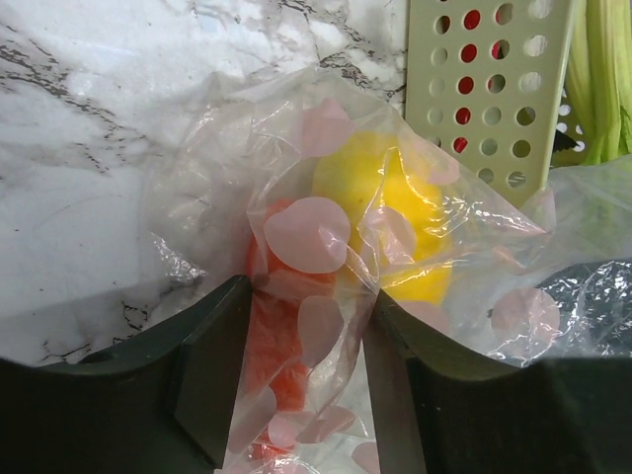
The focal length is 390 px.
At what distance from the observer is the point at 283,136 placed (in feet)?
0.482

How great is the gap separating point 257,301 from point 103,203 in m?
0.060

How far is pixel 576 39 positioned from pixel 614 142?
8.0 centimetres

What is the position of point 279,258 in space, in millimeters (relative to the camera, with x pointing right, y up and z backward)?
(-12, -5, -122)

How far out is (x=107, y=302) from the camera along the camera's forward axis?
0.130 meters

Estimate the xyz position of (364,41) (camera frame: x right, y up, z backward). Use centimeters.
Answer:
(2.3, 10.0, -19.2)

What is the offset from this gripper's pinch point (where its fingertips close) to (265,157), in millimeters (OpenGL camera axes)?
(-14, 51, -1)

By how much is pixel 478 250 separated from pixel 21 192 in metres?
0.151

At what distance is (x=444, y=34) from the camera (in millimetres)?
197

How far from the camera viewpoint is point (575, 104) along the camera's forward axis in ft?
0.945

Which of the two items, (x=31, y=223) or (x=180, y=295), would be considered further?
(x=180, y=295)

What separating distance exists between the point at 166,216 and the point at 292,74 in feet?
0.264

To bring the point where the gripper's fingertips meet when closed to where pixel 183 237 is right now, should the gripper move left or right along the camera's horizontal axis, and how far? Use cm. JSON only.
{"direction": "left", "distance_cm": 4.4}

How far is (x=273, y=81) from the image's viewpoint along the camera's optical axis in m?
0.158

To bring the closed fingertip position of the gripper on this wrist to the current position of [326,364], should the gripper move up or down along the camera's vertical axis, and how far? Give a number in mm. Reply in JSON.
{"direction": "down", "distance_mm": 22}

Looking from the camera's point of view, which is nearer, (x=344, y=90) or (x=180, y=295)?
(x=180, y=295)

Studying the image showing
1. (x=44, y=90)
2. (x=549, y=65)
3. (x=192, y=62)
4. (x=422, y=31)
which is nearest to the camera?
(x=44, y=90)

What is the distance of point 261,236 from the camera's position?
12.7 centimetres

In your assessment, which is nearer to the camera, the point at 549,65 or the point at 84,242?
the point at 84,242

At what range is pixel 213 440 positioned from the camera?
101 millimetres

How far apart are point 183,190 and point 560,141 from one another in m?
0.303

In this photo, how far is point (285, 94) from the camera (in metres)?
0.160

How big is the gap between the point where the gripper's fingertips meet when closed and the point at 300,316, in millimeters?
23

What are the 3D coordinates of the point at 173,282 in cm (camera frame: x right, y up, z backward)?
(-5.5, -1.6, -14.6)

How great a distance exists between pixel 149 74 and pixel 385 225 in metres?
0.091

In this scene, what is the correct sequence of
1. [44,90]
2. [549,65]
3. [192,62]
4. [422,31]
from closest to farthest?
1. [44,90]
2. [192,62]
3. [549,65]
4. [422,31]

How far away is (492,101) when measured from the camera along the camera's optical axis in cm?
18.7
